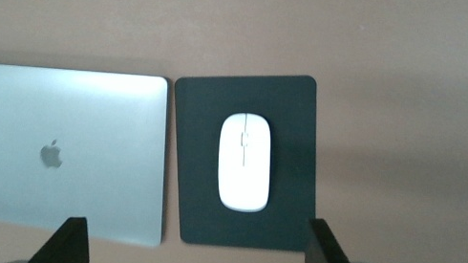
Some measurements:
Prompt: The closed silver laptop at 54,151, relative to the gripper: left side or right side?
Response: From what I can see, left.

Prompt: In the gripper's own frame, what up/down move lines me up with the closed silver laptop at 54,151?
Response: It's 3.3 cm down.

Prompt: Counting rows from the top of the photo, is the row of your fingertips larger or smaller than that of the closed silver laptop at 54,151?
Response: The row number is larger for the fingertips.

